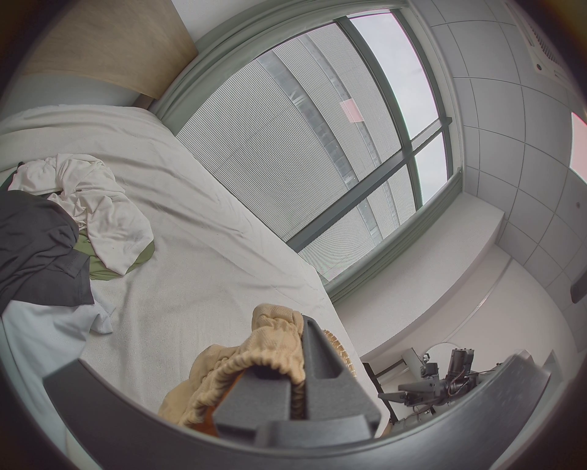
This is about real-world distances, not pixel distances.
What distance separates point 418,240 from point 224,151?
2.40 m

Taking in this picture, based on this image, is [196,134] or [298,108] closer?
[196,134]

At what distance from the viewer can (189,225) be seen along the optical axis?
45.7 centimetres

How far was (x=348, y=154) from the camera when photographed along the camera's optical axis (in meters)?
1.27

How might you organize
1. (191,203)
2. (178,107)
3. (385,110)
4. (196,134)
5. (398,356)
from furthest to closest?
(398,356), (385,110), (196,134), (178,107), (191,203)

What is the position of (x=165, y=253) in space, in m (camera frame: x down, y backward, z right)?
(0.044, -0.317, -0.307)

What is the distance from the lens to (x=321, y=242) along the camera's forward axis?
1.56m

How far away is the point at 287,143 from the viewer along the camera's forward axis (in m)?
1.10

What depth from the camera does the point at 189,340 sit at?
236 millimetres

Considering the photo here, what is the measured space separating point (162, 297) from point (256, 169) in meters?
1.08

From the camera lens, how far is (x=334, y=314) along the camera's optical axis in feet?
3.76

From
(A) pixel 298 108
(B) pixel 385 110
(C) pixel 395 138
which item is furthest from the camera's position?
(C) pixel 395 138

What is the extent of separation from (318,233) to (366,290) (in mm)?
1078

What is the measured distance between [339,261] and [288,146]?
130.6 centimetres

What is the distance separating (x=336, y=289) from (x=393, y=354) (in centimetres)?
128.6

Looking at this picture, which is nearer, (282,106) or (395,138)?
(282,106)

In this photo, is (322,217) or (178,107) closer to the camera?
(178,107)

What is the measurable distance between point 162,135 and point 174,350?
0.98 m

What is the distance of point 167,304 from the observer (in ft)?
0.81

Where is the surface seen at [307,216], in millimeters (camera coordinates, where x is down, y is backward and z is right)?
(-175, -1486, 138)

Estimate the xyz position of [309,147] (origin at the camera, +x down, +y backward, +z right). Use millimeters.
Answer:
(-697, -1152, 130)

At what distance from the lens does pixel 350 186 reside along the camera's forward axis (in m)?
1.45

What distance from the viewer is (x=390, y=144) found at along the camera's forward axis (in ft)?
4.28
